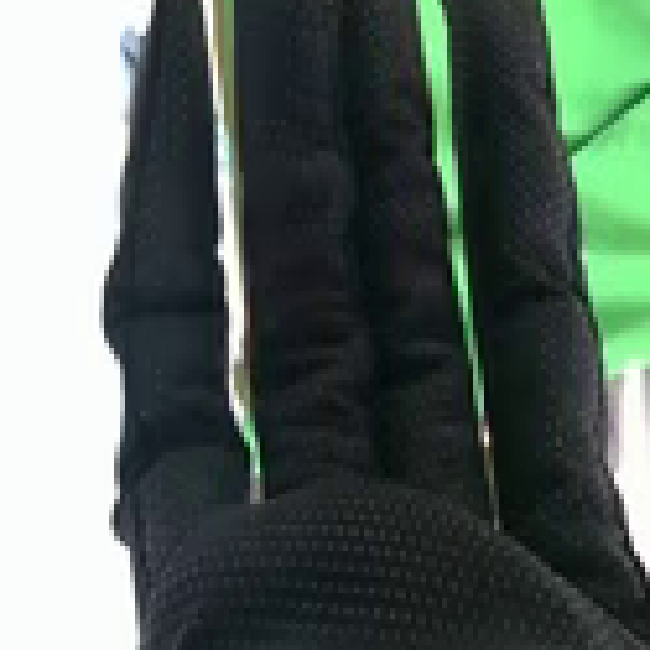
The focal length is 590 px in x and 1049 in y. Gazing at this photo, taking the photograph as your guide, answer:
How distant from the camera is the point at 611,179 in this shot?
1416mm

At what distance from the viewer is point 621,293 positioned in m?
1.518

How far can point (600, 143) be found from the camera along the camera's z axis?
139.0 centimetres

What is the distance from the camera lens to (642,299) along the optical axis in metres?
1.514

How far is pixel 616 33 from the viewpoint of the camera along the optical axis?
1.295 metres
